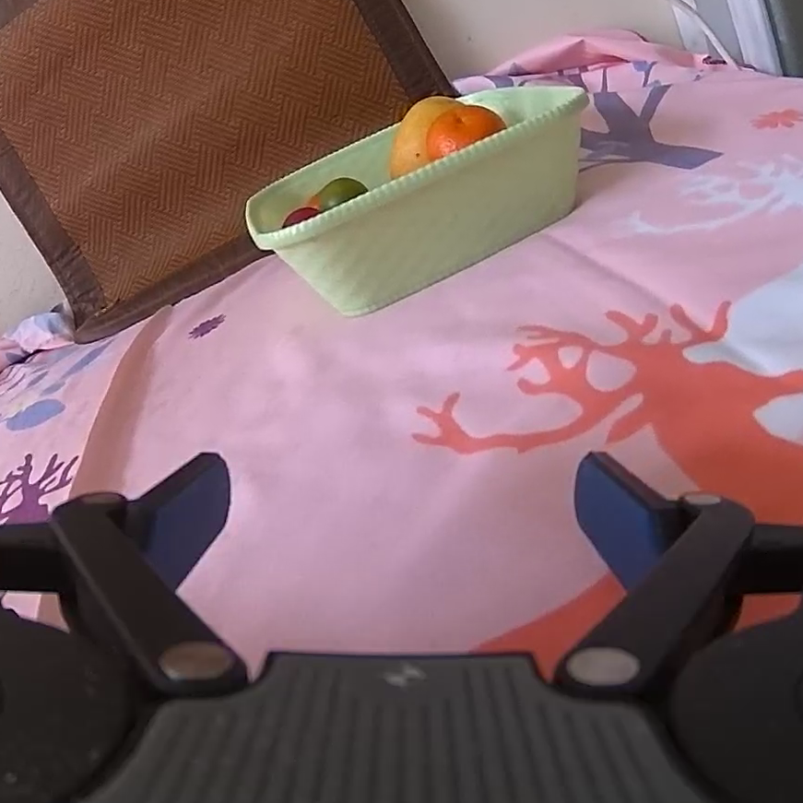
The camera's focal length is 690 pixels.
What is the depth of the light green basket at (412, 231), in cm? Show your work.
Physical span ≈ 14.8 cm
Opposite edges: (288, 263), (578, 125)
Apparent span = √((578 − 288)² + (263 − 125)²) = 321 px
Distance = focal length × physical span / apparent span = 690 × 14.8 / 321 = 31.8 cm
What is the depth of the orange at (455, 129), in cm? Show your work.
Physical span ≈ 3.8 cm
Opposite edges: (426, 143), (493, 111)
Apparent span = √((493 − 426)² + (143 − 111)²) = 74 px
Distance = focal length × physical span / apparent span = 690 × 3.8 / 74 = 35.4 cm
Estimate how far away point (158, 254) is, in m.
0.588
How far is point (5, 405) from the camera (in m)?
0.460
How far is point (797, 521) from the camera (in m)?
0.132
